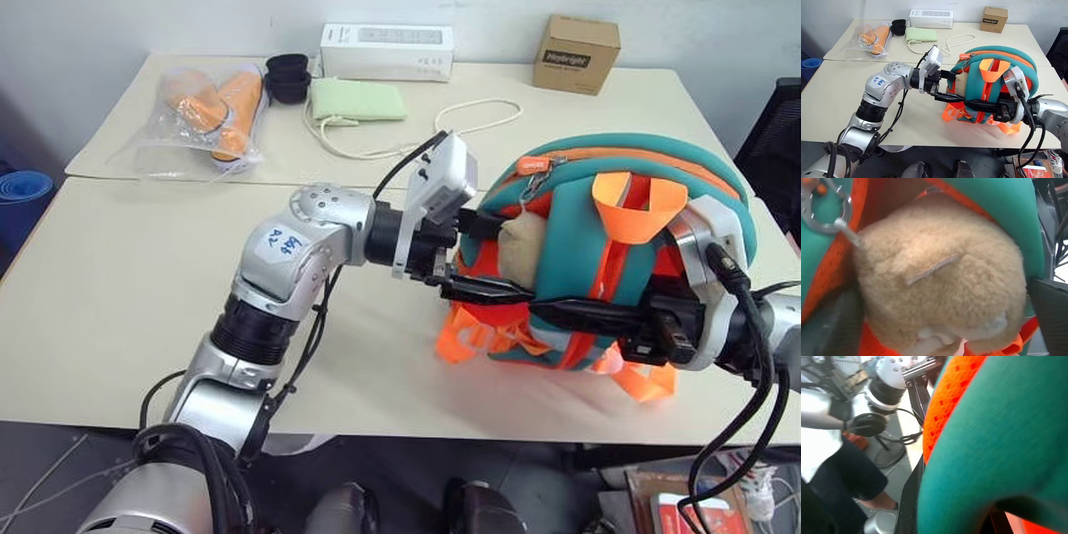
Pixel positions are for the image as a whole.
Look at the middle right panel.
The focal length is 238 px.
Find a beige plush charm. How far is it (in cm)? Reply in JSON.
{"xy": [938, 286], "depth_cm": 7.1}
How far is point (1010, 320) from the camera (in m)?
0.078
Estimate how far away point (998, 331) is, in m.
0.078
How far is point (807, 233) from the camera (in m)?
0.066
